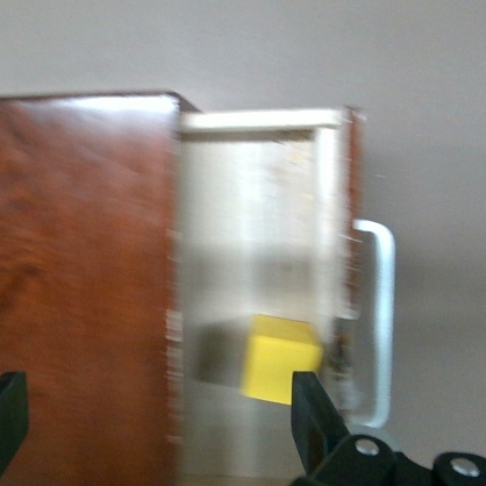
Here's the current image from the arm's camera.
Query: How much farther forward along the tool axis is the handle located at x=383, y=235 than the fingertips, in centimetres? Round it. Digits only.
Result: 30
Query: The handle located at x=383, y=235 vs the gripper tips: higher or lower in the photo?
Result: higher
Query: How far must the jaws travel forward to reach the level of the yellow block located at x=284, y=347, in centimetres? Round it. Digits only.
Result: 16
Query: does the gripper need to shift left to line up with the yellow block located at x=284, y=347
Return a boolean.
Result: false
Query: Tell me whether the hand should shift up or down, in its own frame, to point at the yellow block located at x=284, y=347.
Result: down
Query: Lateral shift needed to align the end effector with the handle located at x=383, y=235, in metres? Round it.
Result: 0.21 right
